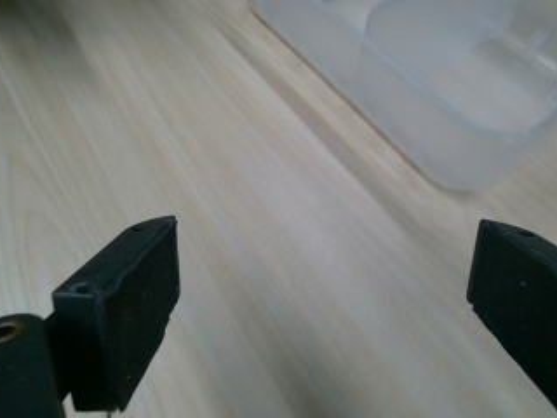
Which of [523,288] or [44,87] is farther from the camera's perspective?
[44,87]

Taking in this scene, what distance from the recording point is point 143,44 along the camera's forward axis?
0.255 meters

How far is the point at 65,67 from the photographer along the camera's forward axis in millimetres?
244

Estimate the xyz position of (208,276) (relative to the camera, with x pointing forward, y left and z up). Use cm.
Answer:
(16.9, 3.1, -3.0)

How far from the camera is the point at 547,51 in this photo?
238 mm

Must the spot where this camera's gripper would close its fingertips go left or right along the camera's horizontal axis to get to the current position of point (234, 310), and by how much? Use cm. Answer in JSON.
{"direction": "left", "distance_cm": 3.0}

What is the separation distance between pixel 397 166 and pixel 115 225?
14.6cm

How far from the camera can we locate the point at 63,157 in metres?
0.205

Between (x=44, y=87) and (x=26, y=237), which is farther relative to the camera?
(x=44, y=87)

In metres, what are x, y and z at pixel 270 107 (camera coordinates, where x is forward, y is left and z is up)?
(0.223, 0.004, 0.060)

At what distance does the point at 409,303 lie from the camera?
6.35 inches

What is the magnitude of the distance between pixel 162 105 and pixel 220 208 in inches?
3.23

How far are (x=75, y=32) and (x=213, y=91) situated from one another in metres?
0.118

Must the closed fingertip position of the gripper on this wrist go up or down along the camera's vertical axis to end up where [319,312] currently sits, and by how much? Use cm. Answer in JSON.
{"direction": "down", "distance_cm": 3.7}

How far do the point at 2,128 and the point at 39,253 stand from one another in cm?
9.1

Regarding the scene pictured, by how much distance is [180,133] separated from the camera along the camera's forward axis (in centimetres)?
21.4

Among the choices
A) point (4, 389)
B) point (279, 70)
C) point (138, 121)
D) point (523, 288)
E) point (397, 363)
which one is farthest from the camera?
point (279, 70)

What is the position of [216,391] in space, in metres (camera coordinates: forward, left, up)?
(0.145, 0.024, -0.070)

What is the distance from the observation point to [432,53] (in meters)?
0.247

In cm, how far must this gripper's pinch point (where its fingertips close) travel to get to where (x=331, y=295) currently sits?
6.1

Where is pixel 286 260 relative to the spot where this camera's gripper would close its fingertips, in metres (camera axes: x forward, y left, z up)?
(0.061, 0.008, -0.017)

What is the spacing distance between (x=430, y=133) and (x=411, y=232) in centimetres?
4.7

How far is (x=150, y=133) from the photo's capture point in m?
0.214

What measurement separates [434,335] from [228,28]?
0.231 metres

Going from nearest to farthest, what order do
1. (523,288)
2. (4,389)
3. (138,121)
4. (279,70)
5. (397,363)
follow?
(4,389) < (523,288) < (397,363) < (138,121) < (279,70)

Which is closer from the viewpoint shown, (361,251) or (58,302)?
(58,302)

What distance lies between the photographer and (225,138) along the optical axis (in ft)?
0.693
